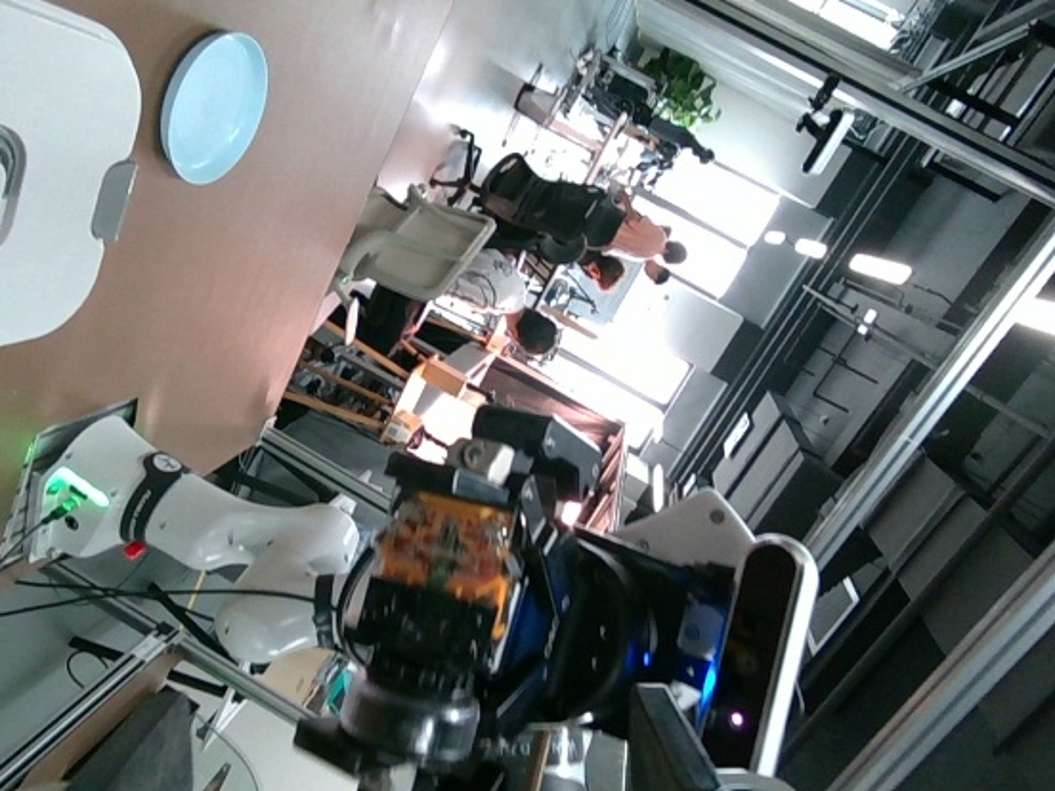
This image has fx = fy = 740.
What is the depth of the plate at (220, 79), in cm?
86.4
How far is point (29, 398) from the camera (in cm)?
88.0
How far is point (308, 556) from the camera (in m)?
1.027
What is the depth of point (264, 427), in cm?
178.0
